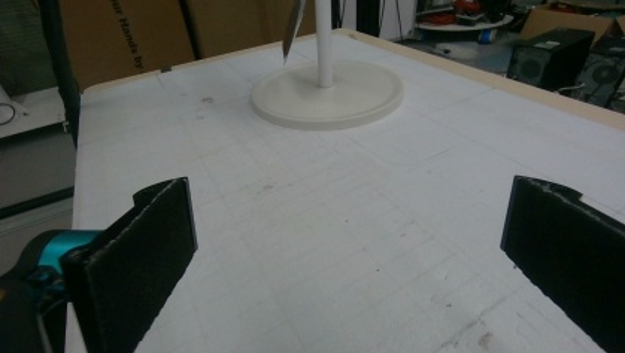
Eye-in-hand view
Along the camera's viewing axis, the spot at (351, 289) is 8.2 inches out.
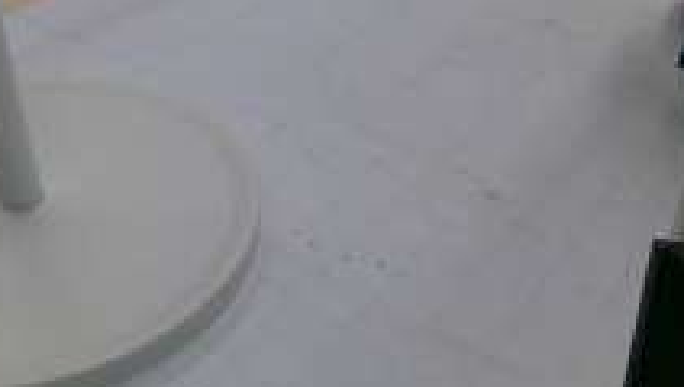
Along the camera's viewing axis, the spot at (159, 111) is 14.0 inches out.
